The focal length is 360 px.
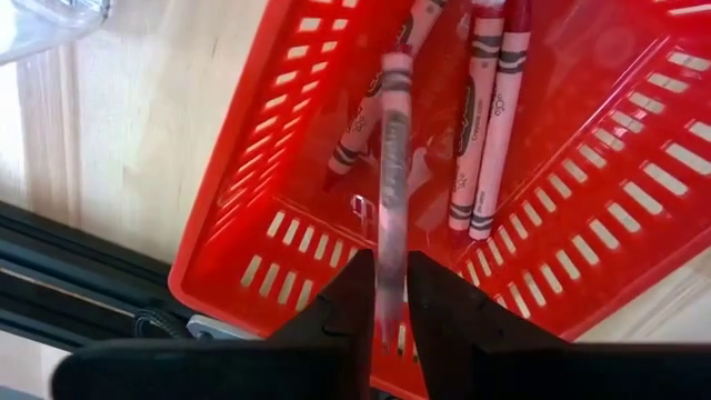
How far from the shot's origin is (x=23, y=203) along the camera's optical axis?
174 mm

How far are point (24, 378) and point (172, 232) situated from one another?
210 millimetres

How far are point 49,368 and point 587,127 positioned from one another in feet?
1.150

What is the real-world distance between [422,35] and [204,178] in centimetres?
7.9

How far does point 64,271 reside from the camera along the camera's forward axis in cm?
16.9

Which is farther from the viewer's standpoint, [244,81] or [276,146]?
[276,146]

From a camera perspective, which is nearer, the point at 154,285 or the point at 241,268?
the point at 241,268

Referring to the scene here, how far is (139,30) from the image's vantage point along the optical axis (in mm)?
127

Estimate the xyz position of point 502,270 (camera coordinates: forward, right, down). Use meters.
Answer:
(0.138, 0.055, 0.026)

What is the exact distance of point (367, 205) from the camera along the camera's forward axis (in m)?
0.151

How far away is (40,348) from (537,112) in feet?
1.061

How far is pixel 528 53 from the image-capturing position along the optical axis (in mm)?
116

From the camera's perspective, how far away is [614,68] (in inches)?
4.50

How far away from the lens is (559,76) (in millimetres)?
118

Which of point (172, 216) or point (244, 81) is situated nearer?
point (244, 81)

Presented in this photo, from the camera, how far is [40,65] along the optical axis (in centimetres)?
13.7

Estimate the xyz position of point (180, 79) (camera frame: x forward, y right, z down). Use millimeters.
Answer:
(135, -67, -47)
